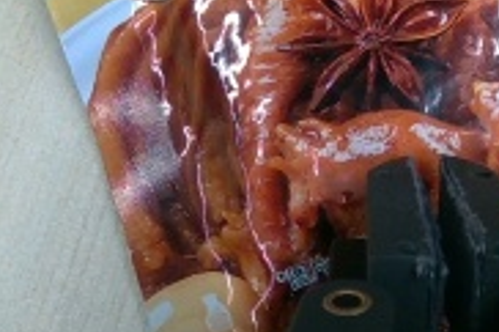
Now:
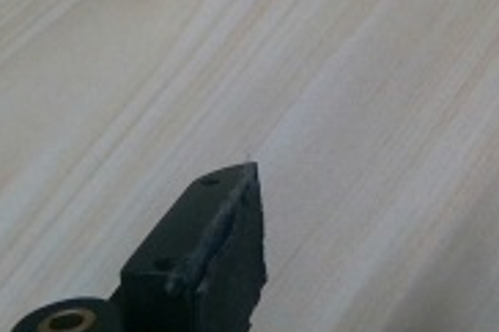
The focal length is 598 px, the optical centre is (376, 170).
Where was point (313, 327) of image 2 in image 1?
out of view
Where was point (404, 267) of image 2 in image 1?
out of view
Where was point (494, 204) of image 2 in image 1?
out of view
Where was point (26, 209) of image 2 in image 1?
out of view
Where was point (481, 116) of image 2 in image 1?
out of view
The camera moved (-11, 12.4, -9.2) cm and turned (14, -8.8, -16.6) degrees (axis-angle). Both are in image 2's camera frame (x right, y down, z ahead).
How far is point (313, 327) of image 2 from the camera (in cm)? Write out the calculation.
In image 1: out of view, so can't triangulate
Depth: about 13.9 cm
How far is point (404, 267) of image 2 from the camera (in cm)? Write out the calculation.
In image 1: out of view, so can't triangulate
Depth: about 14.6 cm
